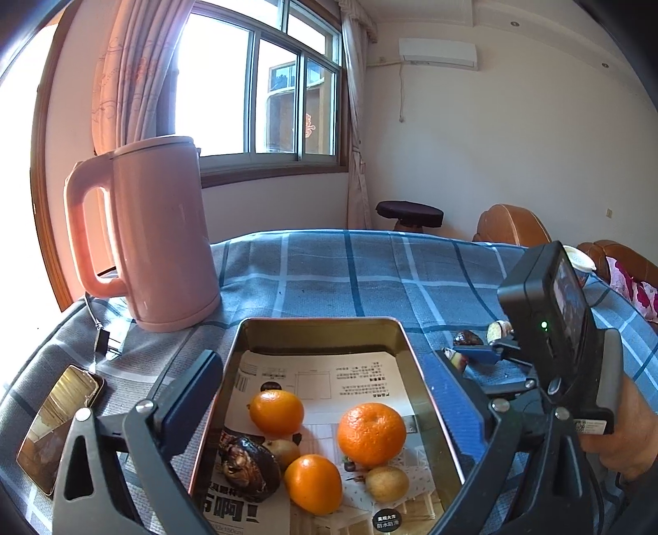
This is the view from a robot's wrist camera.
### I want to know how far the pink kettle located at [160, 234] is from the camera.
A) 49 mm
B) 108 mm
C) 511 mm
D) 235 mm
D

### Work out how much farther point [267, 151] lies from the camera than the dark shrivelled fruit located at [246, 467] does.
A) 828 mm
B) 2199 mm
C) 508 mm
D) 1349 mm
D

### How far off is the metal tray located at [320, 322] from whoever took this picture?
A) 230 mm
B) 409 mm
A

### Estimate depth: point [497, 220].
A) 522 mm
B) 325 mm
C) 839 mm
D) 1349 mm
D

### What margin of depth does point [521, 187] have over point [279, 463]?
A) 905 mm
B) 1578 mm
B

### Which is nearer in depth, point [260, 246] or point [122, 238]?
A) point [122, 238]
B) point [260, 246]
A

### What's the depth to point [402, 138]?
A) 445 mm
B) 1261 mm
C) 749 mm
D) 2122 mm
D

